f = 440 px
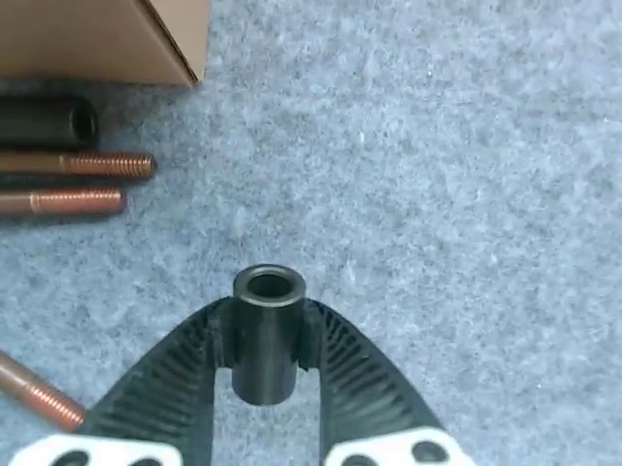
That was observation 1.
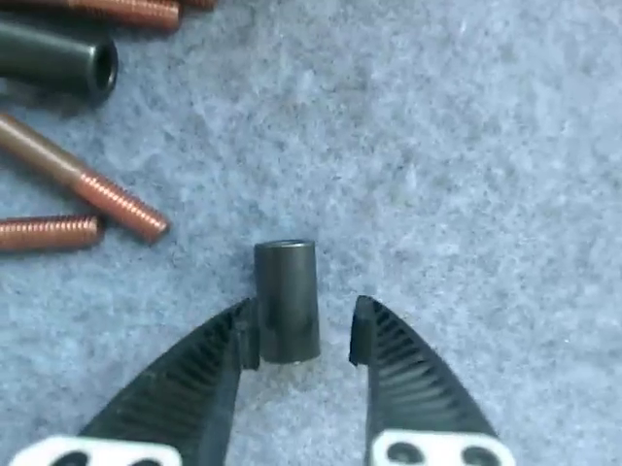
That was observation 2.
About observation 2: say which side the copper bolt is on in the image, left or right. left
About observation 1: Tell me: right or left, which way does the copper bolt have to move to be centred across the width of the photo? right
